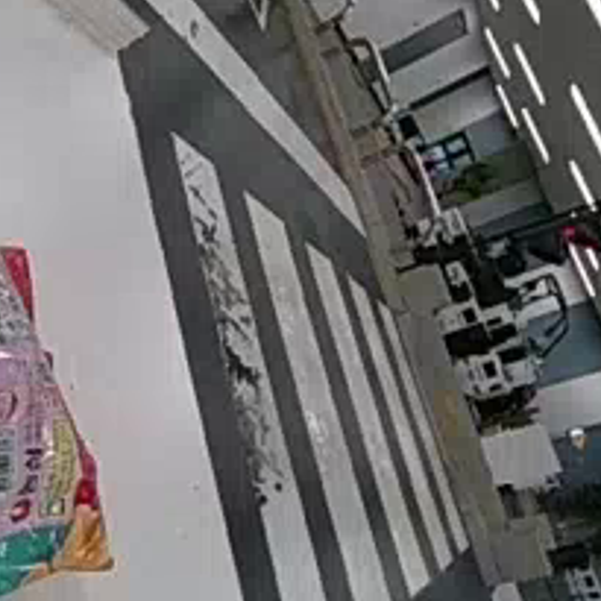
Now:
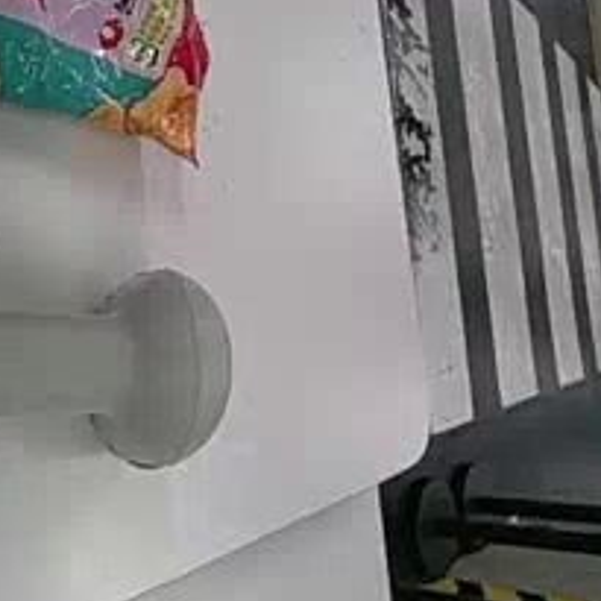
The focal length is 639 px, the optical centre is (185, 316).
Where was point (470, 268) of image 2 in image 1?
[312, 498]
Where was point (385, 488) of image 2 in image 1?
out of view
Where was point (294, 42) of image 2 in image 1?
[135, 556]
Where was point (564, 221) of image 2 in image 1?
[384, 431]
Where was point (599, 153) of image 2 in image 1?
[399, 364]
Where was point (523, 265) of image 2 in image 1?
[357, 483]
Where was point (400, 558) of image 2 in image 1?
out of view
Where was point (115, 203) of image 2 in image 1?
out of view
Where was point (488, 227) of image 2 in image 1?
[321, 454]
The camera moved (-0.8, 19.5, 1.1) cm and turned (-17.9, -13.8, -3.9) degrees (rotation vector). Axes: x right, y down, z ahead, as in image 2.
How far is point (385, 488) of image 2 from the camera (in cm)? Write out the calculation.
Same point in image 1: out of view, so can't triangulate
Depth: about 196.0 cm
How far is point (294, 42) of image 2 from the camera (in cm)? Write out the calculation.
Same point in image 1: (135, 556)
Lens distortion: small
Corrected for the turn = (135, 556) rotated by (17.9, 13.8, 3.9) degrees = (281, 348)
Parallax in y = 348 - 42 = 306 px
Pixels from centre = 348 - 316 = 32 px
Depth = (focal length * move down - pixels from centre * move ahead) / parallax = (639 * 19.5 - 32 * 1.1) / 306 = (12460.5 - 35.2) / 306 = 12425.3 / 306 = 40.6 cm
